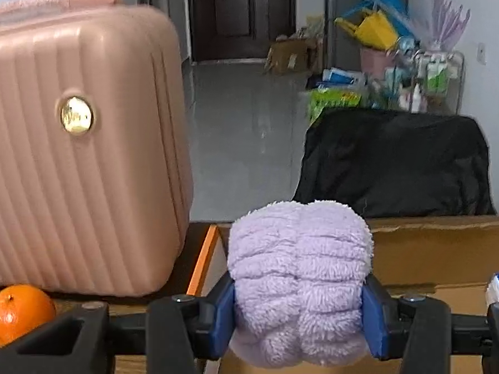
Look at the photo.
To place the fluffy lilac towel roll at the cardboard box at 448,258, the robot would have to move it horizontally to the right in the image.
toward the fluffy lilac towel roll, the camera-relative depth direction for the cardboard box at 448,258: closer
